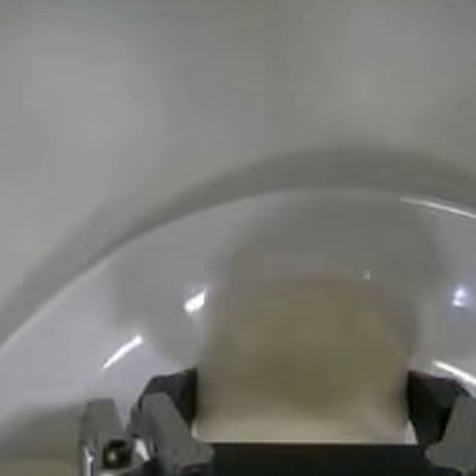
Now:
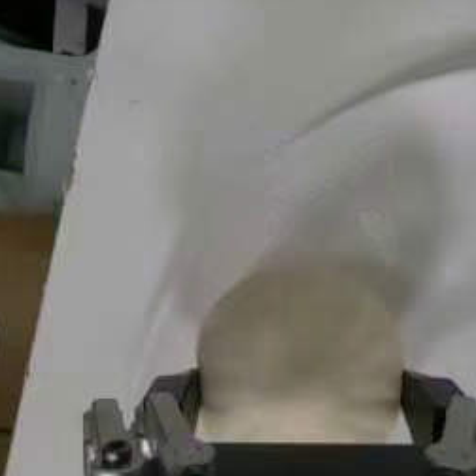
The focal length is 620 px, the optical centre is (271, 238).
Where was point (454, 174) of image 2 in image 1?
[230, 304]
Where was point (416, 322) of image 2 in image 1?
hidden
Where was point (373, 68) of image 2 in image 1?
[143, 194]
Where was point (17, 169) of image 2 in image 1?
out of view
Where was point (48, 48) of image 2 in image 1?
out of view
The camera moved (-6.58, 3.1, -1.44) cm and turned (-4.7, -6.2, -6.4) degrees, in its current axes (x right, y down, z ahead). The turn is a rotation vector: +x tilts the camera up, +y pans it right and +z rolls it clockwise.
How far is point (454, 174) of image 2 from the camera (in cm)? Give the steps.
In image 1: (230, 304)
Lens distortion: small
With the camera's turn undone = (230, 304) rotated by (4.7, 6.2, 6.4) degrees = (293, 252)
Shift in x = 293 - 454 = -161 px
Pixels from centre = 293 - 271 = 22 px
Depth = (focal length * move right - pixels from centre * move ahead) / shift = (620 * (-6.58) - 22 * (-1.44)) / (-161) = (-4079.6 - (-31.68)) / (-161) = -4047.92 / (-161) = 25.1 cm
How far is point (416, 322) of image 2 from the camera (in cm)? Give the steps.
In image 1: hidden, so can't triangulate
Depth ~ 25.8 cm
